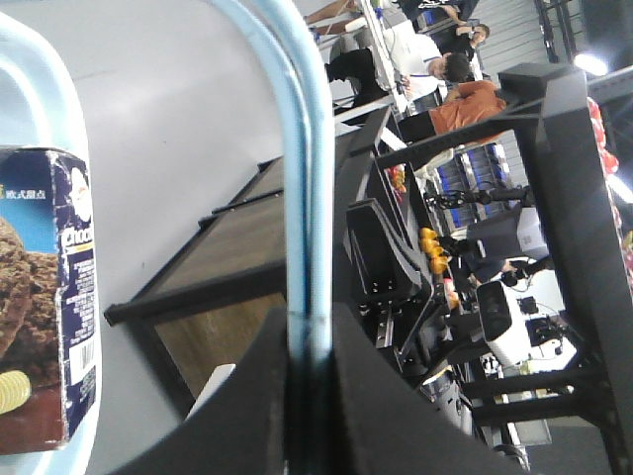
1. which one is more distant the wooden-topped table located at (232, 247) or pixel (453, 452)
wooden-topped table located at (232, 247)
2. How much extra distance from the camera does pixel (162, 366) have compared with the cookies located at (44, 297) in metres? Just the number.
1.30
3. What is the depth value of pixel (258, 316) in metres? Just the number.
1.25
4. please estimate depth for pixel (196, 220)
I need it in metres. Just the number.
1.87
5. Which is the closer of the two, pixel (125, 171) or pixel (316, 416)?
pixel (316, 416)
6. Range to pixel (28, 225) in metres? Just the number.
0.20
